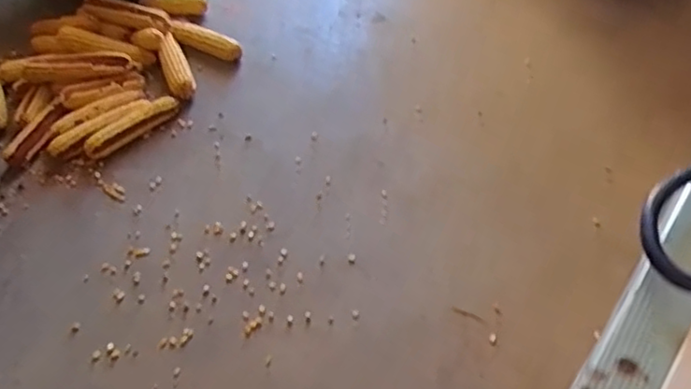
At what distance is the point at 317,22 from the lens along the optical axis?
144.0 cm

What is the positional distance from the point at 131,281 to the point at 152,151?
10.29 inches

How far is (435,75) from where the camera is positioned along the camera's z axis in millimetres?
1345

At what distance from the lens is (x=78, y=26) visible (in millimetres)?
1298

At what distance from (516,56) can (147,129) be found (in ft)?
2.557

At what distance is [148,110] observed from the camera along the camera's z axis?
1.218 meters

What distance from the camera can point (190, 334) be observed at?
39.45 inches

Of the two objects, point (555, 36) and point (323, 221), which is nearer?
point (323, 221)

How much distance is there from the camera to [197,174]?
1.163m

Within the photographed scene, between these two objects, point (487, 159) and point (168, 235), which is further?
point (487, 159)

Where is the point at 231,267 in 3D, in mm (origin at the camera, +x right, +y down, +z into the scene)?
(-191, 123, 1066)

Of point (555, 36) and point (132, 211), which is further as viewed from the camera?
point (555, 36)

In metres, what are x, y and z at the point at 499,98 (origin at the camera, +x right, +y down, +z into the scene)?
(0.308, -0.192, 1.305)

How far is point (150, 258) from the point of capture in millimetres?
1071

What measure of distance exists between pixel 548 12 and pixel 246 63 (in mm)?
697

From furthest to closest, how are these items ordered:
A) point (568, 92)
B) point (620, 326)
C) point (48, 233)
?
point (568, 92) → point (48, 233) → point (620, 326)

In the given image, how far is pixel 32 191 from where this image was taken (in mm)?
1174

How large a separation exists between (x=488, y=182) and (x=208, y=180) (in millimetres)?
512

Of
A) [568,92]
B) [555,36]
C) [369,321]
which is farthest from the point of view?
[555,36]

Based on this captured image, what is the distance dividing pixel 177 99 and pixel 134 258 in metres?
0.337

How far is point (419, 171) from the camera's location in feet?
3.952

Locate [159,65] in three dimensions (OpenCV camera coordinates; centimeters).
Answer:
(-38.1, -26.3, 130.3)

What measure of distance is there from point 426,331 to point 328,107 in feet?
1.647
